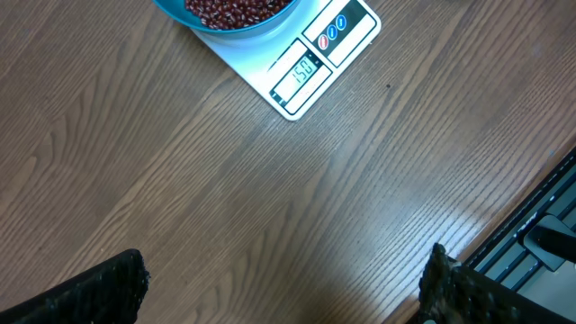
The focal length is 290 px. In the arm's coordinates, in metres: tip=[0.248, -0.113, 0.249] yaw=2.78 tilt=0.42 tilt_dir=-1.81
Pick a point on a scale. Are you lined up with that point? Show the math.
Scale: pixel (291, 61)
Where the gripper would land: (299, 183)
Error right in the picture ≈ -0.011 m
Error up in the picture ≈ 0.139 m
Picture right, in the arm's axes = (cos(yaw), sin(yaw)) = (cos(2.78), sin(2.78)) = (-0.935, 0.354)
Picture up, in the arm's axes = (-sin(yaw), cos(yaw)) = (-0.354, -0.935)
Move = error right · picture right + error up · picture up = -0.011 · (-0.935, 0.354) + 0.139 · (-0.354, -0.935) = (-0.039, -0.134) m
Target = tip + move = (0.248, -0.113) + (-0.039, -0.134) = (0.209, -0.247) m
Distance to move = √((-0.039)² + (-0.134)²) = 0.140 m
Lined up (within 0.02 m)? 0.140 ≥ 0.02, so no
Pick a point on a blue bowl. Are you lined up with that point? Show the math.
Blue bowl: pixel (271, 22)
Where the gripper would land: (299, 183)
Error right in the picture ≈ -0.027 m
Error up in the picture ≈ 0.156 m
Picture right, in the arm's axes = (cos(yaw), sin(yaw)) = (cos(2.78), sin(2.78)) = (-0.935, 0.354)
Picture up, in the arm's axes = (-sin(yaw), cos(yaw)) = (-0.354, -0.935)
Move = error right · picture right + error up · picture up = -0.027 · (-0.935, 0.354) + 0.156 · (-0.354, -0.935) = (-0.030, -0.155) m
Target = tip + move = (0.248, -0.113) + (-0.030, -0.155) = (0.218, -0.268) m
Distance to move = √((-0.030)² + (-0.155)²) = 0.158 m
Lined up (within 0.02 m)? 0.158 ≥ 0.02, so no
